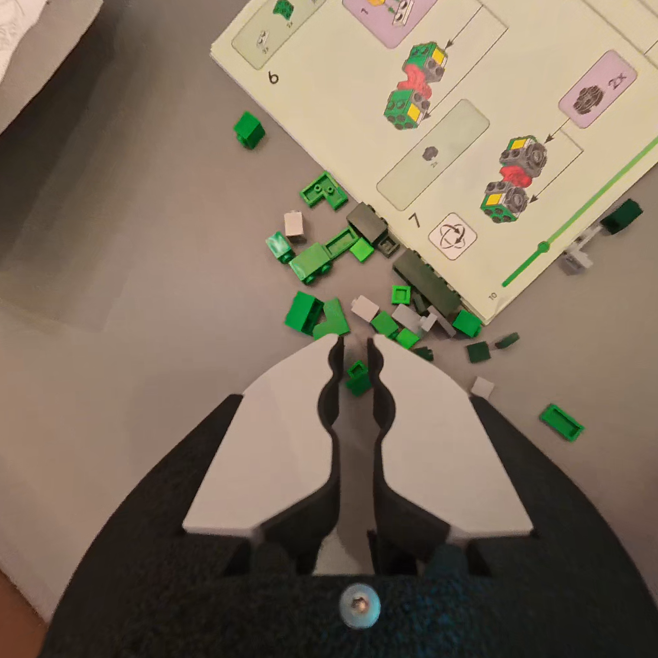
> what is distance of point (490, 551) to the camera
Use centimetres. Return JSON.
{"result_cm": 5.5}
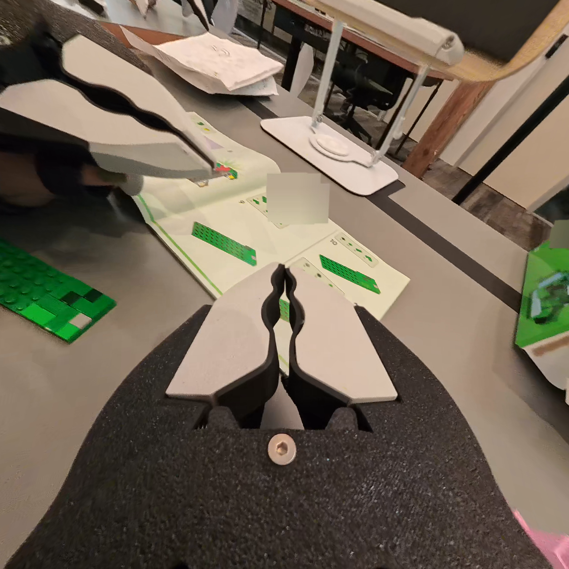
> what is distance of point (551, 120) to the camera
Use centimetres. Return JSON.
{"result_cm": 236.8}
